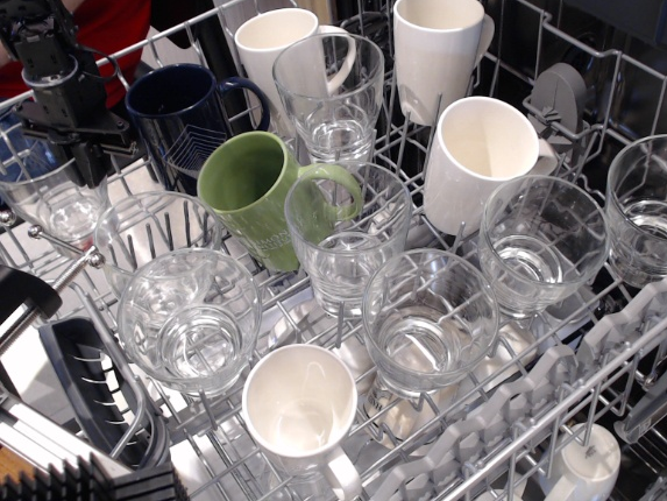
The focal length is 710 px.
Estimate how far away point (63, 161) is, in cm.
60.3
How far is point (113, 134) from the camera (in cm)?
57.0
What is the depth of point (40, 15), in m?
0.48
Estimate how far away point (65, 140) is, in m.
0.59
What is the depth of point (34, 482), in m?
0.22
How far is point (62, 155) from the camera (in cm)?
59.7
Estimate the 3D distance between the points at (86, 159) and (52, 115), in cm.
4.3
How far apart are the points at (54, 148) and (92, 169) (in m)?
0.04
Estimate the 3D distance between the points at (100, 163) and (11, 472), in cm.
39.1
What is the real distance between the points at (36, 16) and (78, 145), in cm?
12.5
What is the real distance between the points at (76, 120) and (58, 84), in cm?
3.7
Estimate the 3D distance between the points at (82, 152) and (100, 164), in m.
0.04
